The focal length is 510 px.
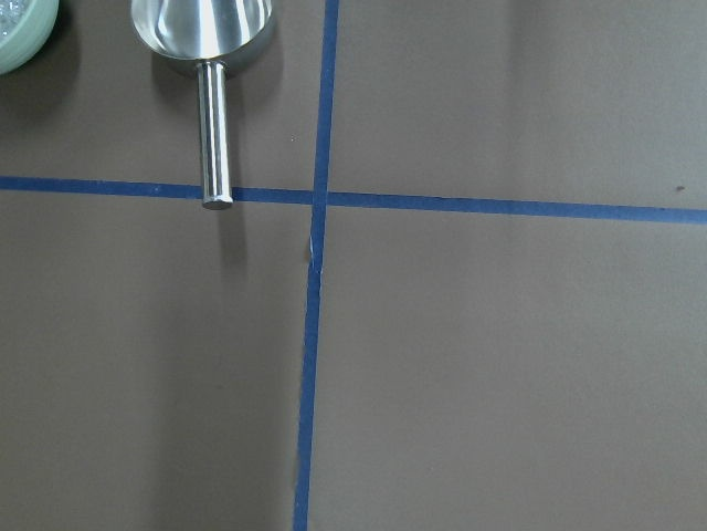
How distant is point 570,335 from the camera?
14.17 inches

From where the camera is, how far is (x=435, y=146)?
0.370 metres

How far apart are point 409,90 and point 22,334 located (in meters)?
0.329

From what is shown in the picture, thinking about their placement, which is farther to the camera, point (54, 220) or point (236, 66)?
point (54, 220)

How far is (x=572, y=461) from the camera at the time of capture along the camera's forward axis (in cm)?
35.3

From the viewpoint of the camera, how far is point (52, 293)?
366 millimetres

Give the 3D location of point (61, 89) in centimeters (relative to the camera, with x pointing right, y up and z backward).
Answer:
(-21.7, 12.9, -37.6)

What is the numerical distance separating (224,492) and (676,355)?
330 millimetres

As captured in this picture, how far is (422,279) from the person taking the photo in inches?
14.32

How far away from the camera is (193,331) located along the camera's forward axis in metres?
0.363

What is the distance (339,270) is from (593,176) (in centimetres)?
19.5

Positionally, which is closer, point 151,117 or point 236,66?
point 236,66

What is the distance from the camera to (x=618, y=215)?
14.40 inches

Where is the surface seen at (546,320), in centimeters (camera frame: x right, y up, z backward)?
(13.5, -4.0, -36.1)

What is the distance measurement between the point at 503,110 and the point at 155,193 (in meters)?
0.260

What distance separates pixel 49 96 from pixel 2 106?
3.5 centimetres

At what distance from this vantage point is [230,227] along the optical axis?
368mm

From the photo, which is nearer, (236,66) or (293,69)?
(236,66)

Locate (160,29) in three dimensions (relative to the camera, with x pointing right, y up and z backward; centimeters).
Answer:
(-13.2, 15.9, -34.6)

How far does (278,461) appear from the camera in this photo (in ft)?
1.167

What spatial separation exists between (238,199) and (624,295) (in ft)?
0.932
